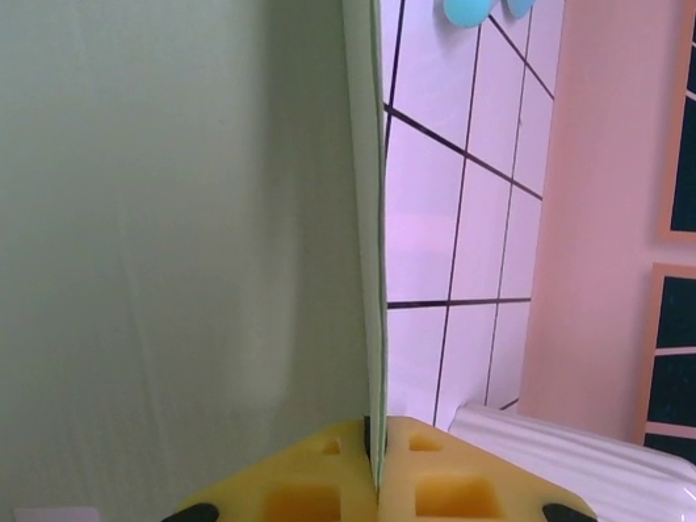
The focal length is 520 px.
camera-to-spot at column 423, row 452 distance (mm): 76
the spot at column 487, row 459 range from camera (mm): 73
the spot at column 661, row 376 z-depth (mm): 474
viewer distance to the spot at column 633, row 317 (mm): 489
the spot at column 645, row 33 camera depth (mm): 494
